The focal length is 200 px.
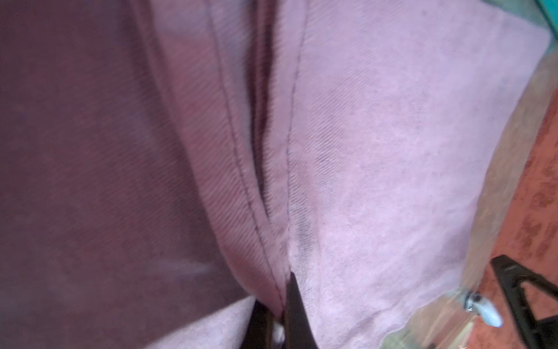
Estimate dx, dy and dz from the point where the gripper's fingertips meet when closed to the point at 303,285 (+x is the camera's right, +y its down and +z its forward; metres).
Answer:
(0.015, 0.006, 0.013)

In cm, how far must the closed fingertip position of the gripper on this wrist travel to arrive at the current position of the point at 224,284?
2.4

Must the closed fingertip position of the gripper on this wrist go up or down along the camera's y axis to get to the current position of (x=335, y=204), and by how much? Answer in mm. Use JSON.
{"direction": "up", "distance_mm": 35}

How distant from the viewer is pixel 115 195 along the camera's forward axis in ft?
0.20

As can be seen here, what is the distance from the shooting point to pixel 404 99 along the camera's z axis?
105 millimetres

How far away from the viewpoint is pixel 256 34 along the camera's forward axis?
6.4cm

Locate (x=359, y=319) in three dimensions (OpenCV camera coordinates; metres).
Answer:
(0.063, 0.104, 0.149)

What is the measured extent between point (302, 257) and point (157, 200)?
72mm

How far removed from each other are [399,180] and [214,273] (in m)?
0.12

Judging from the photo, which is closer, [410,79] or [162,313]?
[162,313]

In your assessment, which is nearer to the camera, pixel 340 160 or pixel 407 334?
pixel 340 160

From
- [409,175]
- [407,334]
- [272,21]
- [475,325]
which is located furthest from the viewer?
[475,325]

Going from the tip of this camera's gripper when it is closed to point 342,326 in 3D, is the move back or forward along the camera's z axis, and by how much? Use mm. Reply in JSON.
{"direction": "forward", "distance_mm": 44}

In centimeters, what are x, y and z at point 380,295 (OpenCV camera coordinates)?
(8.2, 9.0, 15.4)

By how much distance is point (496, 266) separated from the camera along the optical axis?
0.17m

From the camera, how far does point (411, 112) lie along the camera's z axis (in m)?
0.11

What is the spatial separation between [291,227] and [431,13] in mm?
122

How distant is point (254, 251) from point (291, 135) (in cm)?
4.7

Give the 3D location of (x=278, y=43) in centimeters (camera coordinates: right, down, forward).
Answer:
(0.0, -4.1, 6.6)

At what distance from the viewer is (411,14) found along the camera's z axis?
92mm

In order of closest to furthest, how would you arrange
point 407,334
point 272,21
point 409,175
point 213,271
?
point 272,21 < point 213,271 < point 409,175 < point 407,334

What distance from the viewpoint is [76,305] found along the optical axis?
0.07 meters

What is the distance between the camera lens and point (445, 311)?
0.33m

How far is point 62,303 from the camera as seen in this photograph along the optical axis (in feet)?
0.21

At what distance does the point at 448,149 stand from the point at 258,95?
0.16 metres

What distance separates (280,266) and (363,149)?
0.07 metres
